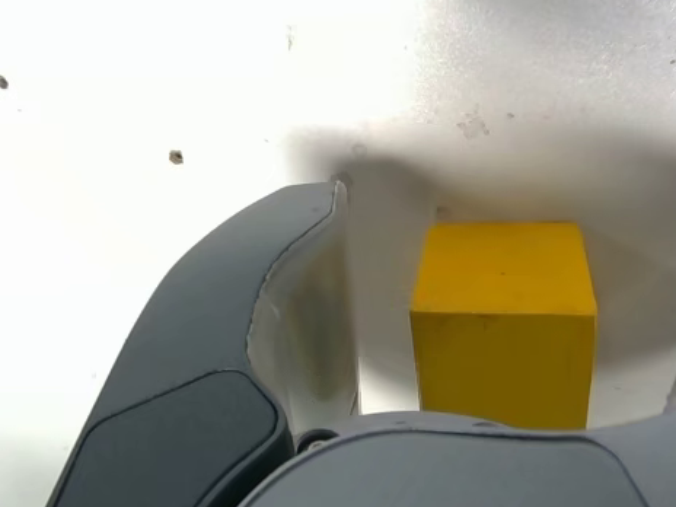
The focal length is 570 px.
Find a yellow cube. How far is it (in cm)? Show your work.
Location: (504, 305)
Endpoints: (411, 325), (595, 325)
Span in the image = 595 - 411 = 184 px
Real span ≈ 3.7 cm
Distance = focal length * real span / span in the image = 570 * 3.7 / 184 = 11.5 cm
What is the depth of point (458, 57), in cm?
13.5
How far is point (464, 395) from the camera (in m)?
0.130
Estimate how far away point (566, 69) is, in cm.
13.1
